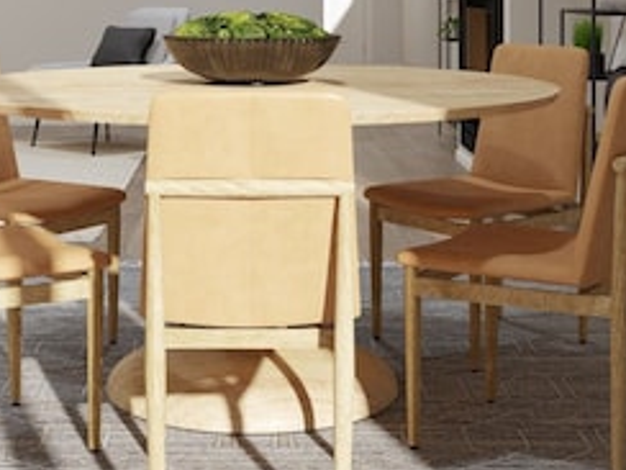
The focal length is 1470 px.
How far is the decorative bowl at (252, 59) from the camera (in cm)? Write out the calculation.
Edges: (166, 47), (339, 43)
Physical size ≈ 39.1 cm
Apparent size = √((339 - 166)² + (47 - 43)²) = 173 px
Distance from the camera = focal length · physical size / apparent size = 1470 · 39.1 / 173 = 332.2 cm
